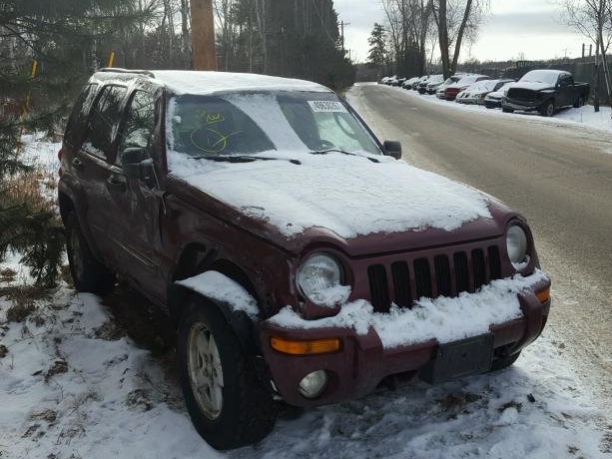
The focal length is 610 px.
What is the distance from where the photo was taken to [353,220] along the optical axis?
2.92 metres

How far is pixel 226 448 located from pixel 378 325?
38.4 inches

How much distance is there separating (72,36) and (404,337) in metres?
4.03

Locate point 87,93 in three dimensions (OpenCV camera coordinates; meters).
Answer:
(-1.91, -1.19, 5.29)

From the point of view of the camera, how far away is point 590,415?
317 centimetres

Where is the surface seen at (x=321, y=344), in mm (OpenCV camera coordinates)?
(68, 491, 2577)

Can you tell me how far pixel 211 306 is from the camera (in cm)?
295

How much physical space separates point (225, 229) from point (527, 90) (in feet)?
82.9

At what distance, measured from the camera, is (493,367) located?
3.51 m

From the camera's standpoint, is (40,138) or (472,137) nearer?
(40,138)

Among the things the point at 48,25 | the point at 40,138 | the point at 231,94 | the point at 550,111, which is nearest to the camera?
the point at 231,94

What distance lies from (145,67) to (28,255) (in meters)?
31.6

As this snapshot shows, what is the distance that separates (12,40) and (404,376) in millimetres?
4592

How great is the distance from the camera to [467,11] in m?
46.9

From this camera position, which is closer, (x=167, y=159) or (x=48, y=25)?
(x=167, y=159)

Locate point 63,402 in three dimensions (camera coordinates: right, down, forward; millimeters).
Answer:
(-1404, 1002, 3497)

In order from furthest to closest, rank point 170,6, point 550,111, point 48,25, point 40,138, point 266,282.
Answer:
point 170,6 > point 550,111 > point 40,138 > point 48,25 > point 266,282

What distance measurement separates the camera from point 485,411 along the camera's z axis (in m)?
3.22

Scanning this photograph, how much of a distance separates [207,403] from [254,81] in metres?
2.47

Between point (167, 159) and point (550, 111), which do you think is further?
point (550, 111)

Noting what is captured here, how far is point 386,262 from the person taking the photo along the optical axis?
2809 millimetres

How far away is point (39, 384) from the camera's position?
3.73 m

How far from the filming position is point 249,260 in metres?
2.85
